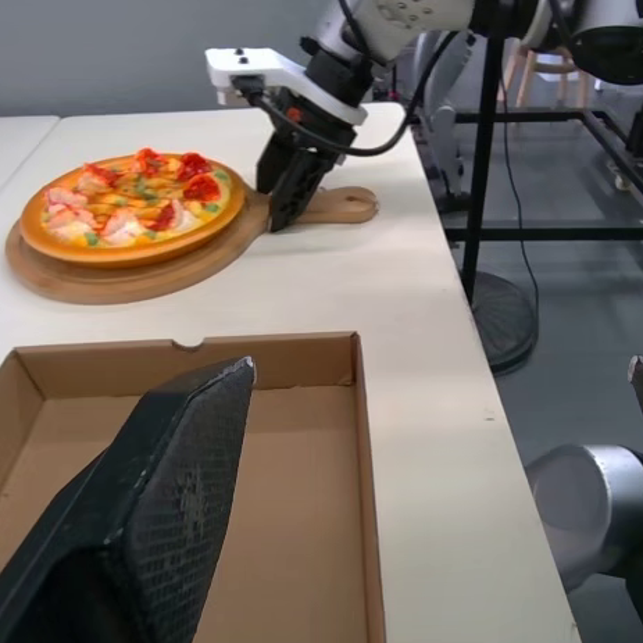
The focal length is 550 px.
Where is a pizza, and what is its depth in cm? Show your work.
Position in the image: (146, 197)
Opposite edges: (41, 225), (231, 174)
Size in pixels = sqrt((231 - 41)^2 + (225 - 174)^2) = 197 px
True size: about 14.4 cm
Depth = focal length * true size / size in pixels = 550 * 14.4 / 197 = 40.2 cm
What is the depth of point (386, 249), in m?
0.432
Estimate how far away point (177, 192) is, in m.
0.430
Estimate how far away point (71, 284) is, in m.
0.382
